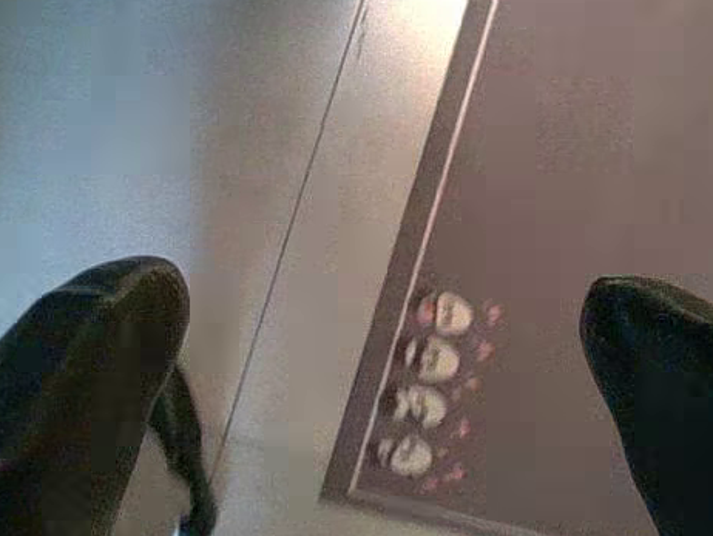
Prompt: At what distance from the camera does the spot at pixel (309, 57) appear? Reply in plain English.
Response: From the viewpoint of this photo, the spot at pixel (309, 57) is 58.6 cm away.

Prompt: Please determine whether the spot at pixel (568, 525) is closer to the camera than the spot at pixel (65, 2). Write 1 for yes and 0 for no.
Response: 0

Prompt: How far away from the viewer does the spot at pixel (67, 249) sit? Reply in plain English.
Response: The range from the camera to the spot at pixel (67, 249) is 57.0 cm.

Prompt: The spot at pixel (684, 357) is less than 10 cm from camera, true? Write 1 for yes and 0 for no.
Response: 1

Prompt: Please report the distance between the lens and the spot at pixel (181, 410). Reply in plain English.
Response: The range from the camera to the spot at pixel (181, 410) is 58.5 cm.

